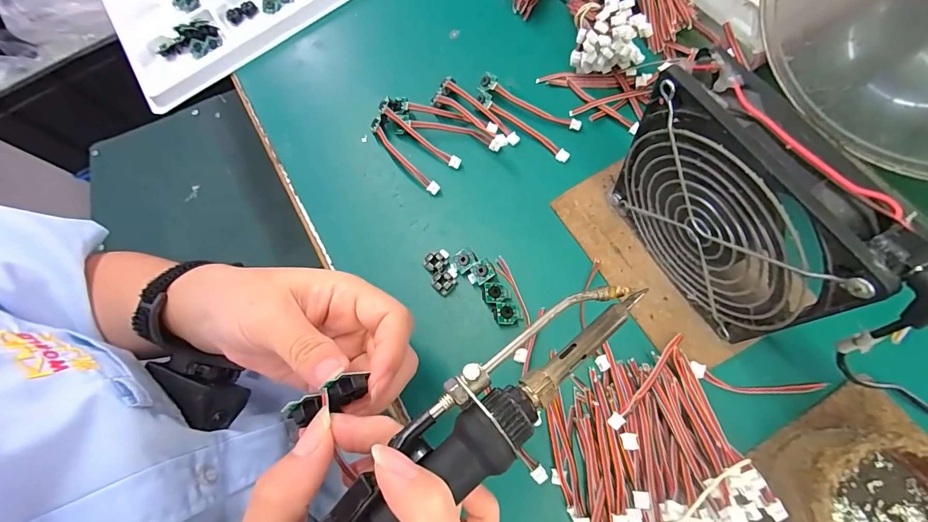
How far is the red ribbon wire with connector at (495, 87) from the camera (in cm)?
31.7
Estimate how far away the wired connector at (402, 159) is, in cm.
31.8
